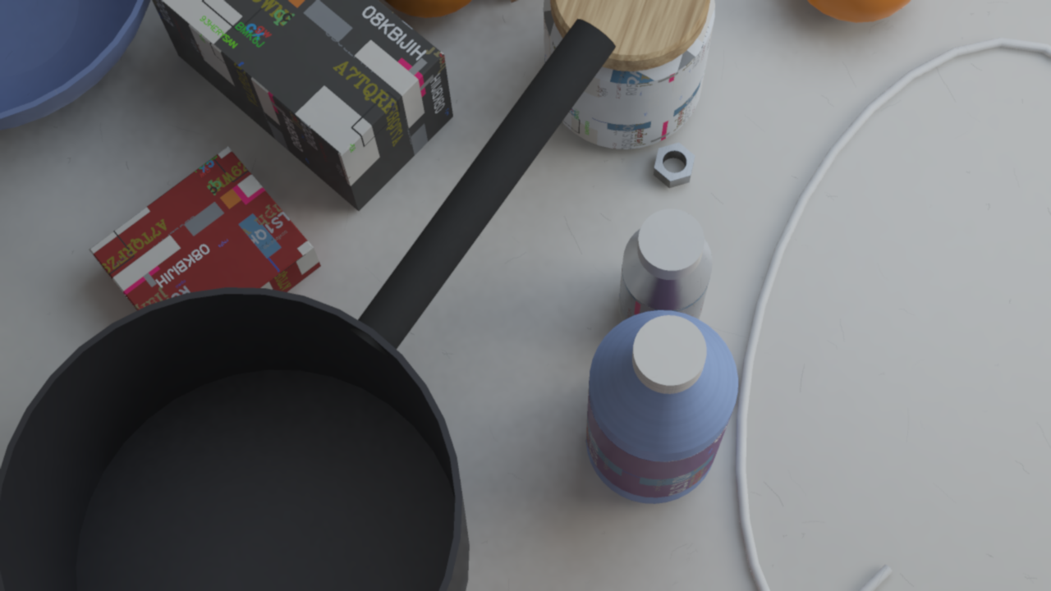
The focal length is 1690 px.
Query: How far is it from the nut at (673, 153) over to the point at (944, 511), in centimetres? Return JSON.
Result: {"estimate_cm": 22.7}
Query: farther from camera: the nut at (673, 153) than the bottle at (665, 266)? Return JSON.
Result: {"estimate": true}
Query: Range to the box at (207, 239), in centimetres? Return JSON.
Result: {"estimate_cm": 84.4}
